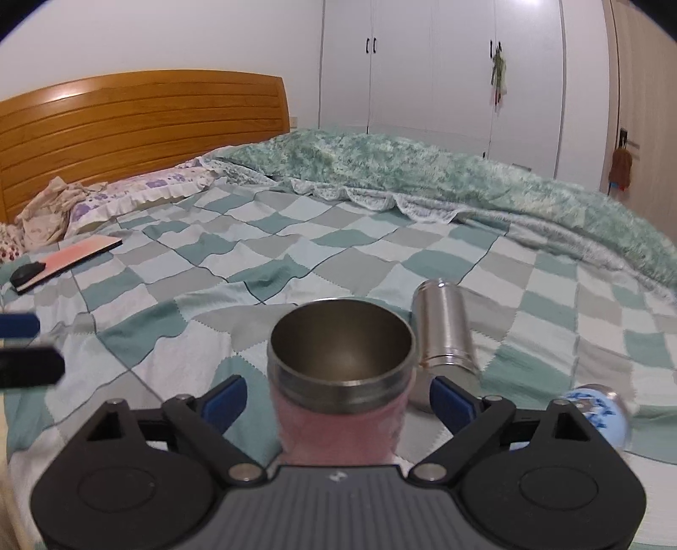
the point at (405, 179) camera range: 86.7 cm
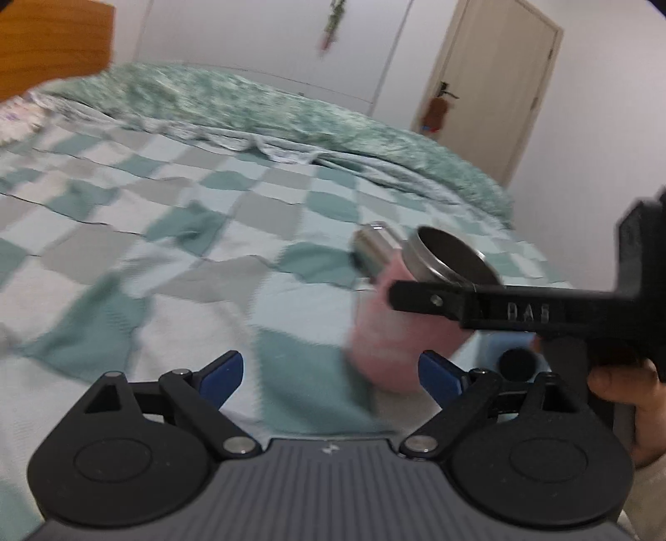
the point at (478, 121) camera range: 181.6 cm
